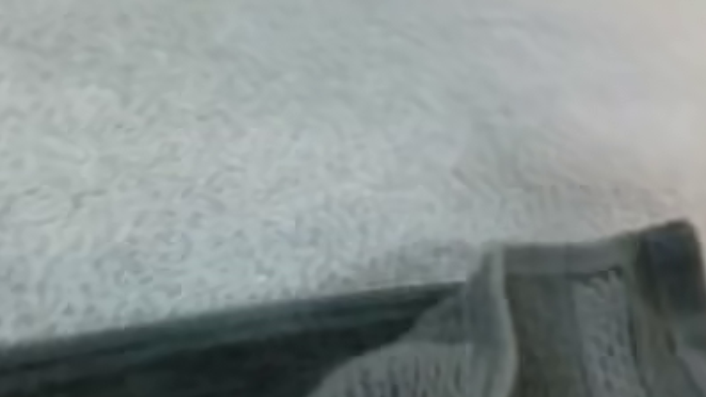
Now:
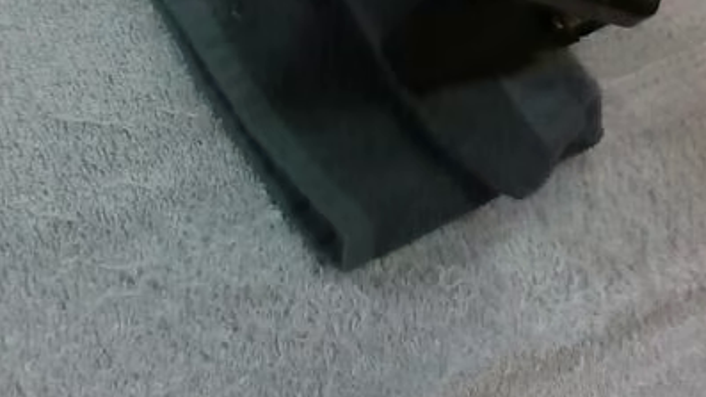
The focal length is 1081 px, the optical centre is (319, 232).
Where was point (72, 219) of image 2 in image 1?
out of view
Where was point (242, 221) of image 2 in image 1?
out of view
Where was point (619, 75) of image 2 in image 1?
out of view
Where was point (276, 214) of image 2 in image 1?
out of view
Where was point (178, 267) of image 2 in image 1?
out of view
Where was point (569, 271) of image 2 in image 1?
out of view
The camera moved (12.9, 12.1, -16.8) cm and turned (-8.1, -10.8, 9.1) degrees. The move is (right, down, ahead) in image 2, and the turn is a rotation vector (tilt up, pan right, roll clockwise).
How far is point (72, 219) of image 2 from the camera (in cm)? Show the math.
Match in image 1: out of view, so can't triangulate
Depth by eye ≈ 30.3 cm
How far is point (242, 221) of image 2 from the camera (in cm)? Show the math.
Match in image 1: out of view, so can't triangulate
Depth by eye ≈ 32.2 cm
